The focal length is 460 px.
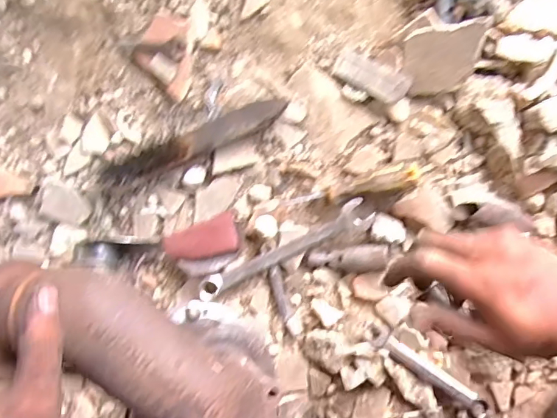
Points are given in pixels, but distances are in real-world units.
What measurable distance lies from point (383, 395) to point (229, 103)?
14.65 inches

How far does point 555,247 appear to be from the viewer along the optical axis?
19.67 inches

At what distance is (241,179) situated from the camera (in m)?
0.54

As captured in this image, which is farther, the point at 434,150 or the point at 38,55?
the point at 38,55

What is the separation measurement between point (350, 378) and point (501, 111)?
32.1 centimetres

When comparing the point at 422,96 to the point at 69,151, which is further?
the point at 69,151

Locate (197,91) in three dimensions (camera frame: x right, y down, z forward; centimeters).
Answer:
(-9.6, -13.9, 54.6)

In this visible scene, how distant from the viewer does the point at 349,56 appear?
51.1cm

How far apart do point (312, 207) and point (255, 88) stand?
15.4 centimetres

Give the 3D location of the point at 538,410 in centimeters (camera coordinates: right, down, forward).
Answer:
(27.7, 21.5, 49.3)

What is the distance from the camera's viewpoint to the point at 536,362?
49.4 cm

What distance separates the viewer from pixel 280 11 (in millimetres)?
528

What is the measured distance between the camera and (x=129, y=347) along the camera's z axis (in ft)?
0.90

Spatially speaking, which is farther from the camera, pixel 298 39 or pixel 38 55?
pixel 38 55

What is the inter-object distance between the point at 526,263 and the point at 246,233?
30.0 cm

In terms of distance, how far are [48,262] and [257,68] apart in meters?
0.35

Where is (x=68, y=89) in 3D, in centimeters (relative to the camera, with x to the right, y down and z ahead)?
(-25.9, -14.7, 56.8)

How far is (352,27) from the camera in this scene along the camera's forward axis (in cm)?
52.3

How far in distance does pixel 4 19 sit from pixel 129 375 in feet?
1.71

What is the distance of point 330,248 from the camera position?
0.53m

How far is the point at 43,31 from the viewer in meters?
0.57
